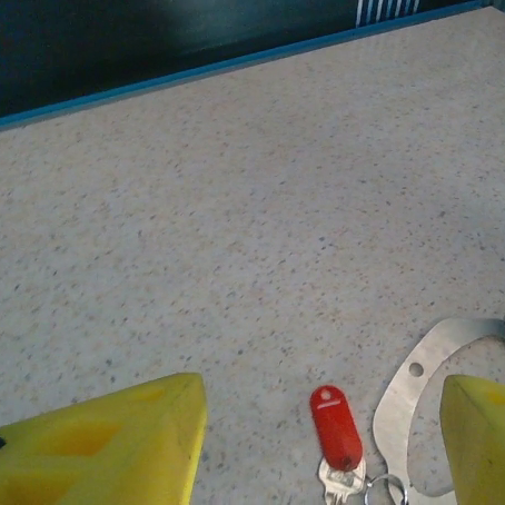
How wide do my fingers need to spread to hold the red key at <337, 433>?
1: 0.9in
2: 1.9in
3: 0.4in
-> 1
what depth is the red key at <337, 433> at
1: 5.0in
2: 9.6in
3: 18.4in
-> 2
